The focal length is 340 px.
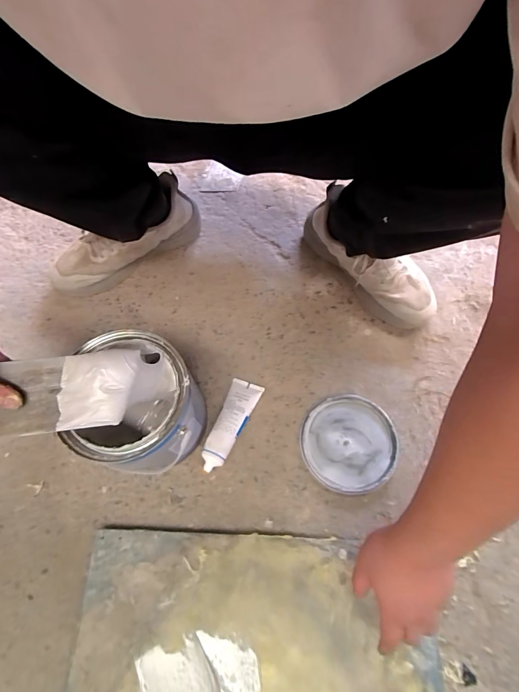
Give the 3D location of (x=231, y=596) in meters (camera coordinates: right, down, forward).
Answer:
(-0.035, 0.320, 0.438)

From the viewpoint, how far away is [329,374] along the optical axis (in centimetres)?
57.0

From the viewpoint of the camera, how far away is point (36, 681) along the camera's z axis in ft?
1.351

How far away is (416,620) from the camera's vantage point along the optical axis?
338 millimetres

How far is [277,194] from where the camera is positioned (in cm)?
71.7

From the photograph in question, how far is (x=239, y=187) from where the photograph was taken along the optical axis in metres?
0.721

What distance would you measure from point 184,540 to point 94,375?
0.268 meters

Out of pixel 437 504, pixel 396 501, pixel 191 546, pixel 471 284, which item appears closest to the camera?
pixel 437 504

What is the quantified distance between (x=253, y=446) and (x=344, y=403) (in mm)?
160

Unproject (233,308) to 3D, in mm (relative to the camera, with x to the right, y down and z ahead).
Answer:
(-46, -67, 618)

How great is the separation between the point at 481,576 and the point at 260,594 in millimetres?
304

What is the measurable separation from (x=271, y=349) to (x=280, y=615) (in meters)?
0.369

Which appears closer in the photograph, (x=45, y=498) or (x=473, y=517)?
(x=473, y=517)

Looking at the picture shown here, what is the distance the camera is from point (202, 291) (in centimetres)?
63.0

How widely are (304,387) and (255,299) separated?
0.183 metres

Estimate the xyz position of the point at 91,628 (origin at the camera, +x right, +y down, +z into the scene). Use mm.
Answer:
(-208, 351, 425)

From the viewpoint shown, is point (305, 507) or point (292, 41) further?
point (305, 507)

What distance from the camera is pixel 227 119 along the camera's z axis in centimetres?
23.0

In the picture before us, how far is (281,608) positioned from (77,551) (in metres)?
0.283

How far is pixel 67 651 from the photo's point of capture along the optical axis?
42.0cm

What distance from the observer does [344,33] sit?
0.569ft

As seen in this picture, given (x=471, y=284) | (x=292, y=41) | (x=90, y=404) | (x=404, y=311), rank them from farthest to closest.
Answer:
(x=471, y=284) > (x=404, y=311) > (x=90, y=404) > (x=292, y=41)

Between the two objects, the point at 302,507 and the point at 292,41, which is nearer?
the point at 292,41
